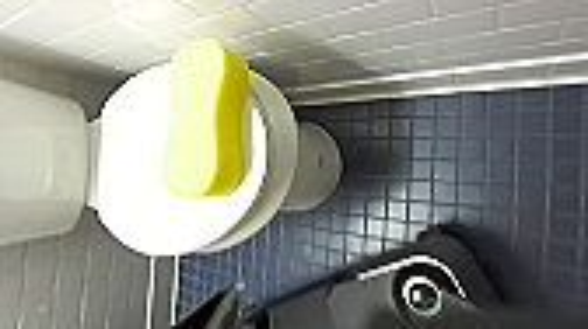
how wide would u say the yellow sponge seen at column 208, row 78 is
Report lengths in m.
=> 0.099
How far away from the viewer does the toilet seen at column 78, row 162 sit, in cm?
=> 69.9
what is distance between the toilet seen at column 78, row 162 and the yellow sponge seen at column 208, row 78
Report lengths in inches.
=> 18.3
